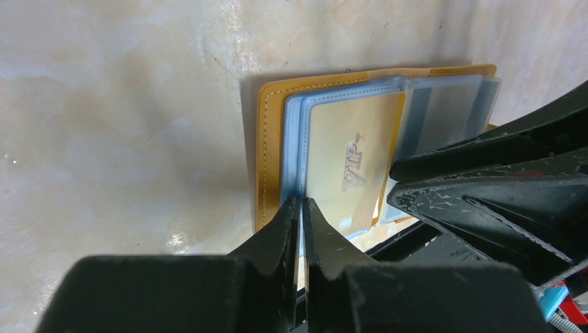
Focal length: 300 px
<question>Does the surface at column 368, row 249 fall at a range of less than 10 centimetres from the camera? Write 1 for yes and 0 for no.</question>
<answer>0</answer>
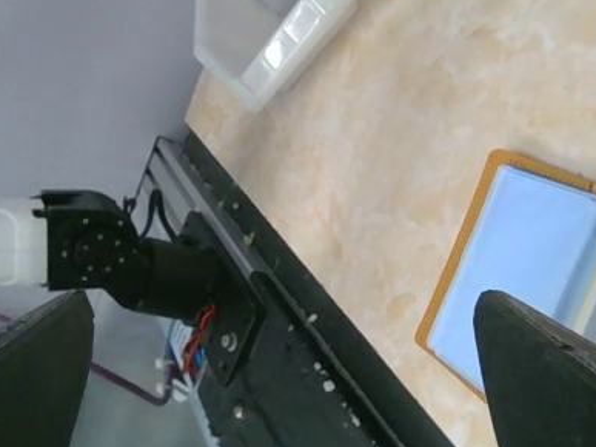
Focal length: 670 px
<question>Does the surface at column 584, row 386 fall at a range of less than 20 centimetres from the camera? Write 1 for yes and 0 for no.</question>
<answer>1</answer>
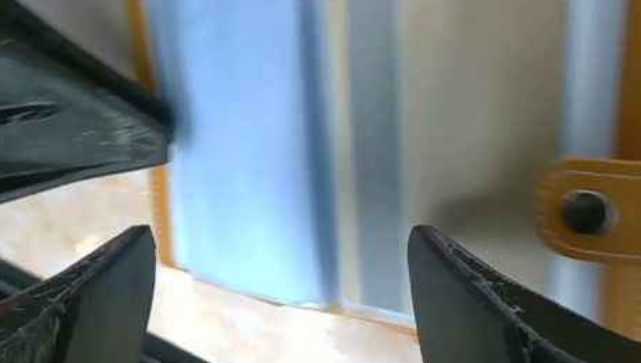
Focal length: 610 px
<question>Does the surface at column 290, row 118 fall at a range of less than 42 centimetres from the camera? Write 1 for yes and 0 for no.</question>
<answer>1</answer>
